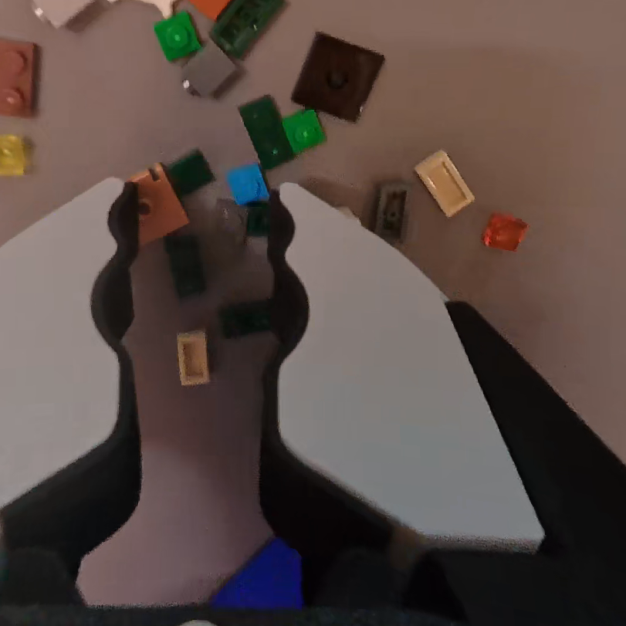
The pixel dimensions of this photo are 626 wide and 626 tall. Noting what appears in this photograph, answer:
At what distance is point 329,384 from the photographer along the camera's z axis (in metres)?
0.083

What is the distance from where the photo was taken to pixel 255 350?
17.5 cm

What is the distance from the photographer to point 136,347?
0.545 ft

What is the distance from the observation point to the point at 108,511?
0.073 m

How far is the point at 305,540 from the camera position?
78 mm

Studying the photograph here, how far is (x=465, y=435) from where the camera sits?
3.14 inches

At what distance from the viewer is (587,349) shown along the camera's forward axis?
20.2 centimetres
